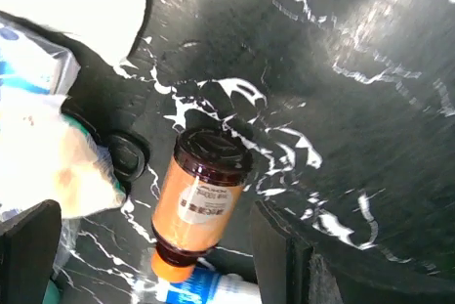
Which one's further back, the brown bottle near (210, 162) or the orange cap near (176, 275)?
The orange cap
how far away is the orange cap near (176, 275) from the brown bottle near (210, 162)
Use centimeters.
Around 9.0 centimeters
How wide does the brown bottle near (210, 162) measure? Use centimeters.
Around 4.0 centimeters
